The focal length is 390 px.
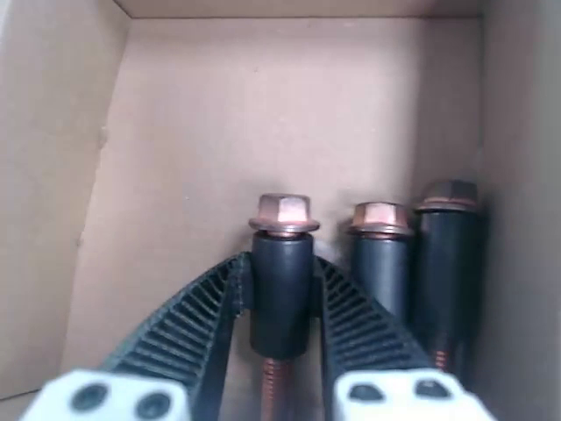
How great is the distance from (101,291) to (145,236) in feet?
0.102

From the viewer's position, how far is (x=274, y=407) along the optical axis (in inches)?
5.27

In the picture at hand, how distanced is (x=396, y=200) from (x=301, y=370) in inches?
3.00

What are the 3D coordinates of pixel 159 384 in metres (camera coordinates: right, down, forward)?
(-0.025, 0.033, 0.076)

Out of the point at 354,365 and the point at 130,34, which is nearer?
the point at 354,365

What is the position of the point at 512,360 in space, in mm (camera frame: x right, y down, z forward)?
(71, 48, 126)

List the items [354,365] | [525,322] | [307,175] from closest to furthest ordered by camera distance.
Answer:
1. [354,365]
2. [525,322]
3. [307,175]

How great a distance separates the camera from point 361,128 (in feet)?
0.548

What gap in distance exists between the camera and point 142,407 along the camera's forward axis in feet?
0.240

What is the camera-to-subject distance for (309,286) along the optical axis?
0.133 m

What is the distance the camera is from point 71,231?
17.8 cm

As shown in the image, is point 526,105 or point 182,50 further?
point 182,50

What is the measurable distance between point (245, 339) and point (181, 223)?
5.8 centimetres

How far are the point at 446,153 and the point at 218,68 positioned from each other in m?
0.108

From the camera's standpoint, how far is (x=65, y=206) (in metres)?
0.173

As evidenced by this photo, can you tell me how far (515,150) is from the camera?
13.3 cm

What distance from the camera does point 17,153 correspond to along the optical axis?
147mm

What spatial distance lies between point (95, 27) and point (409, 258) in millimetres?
165

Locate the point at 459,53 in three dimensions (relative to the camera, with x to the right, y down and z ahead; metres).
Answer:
(0.071, -0.065, 0.165)

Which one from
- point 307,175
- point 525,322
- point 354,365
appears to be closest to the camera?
point 354,365

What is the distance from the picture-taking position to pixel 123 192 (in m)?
0.183

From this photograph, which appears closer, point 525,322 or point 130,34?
point 525,322

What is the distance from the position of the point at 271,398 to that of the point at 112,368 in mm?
66
